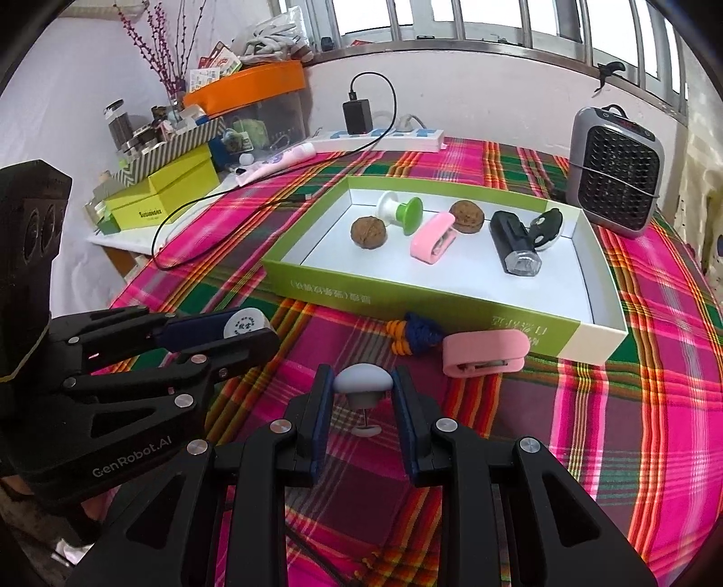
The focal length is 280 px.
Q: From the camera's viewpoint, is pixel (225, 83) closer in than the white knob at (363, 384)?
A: No
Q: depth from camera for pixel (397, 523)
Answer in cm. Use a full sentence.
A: The distance from the camera to pixel (397, 523) is 9.6 centimeters.
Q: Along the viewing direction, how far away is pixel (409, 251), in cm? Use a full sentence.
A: Seen from the camera, pixel (409, 251) lies at a depth of 20.6 centimeters.
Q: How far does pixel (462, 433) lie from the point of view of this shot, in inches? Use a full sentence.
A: The distance between the lens and pixel (462, 433) is 2.8 inches.
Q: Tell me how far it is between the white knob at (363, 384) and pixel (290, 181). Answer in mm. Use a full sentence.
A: The straight-line distance between the white knob at (363, 384) and pixel (290, 181) is 361 millimeters.
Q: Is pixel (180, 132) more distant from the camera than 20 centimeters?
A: Yes
